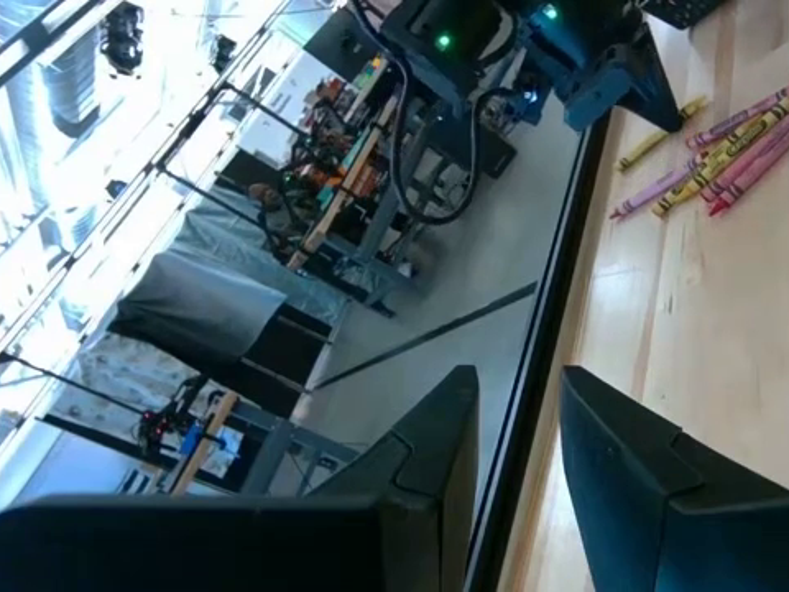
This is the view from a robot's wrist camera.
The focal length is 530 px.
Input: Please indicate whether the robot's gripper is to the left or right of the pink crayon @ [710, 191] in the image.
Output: left
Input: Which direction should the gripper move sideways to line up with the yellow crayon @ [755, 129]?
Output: right
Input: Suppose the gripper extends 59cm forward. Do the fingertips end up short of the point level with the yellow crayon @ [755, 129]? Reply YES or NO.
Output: NO
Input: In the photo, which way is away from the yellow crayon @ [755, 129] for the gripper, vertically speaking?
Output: down
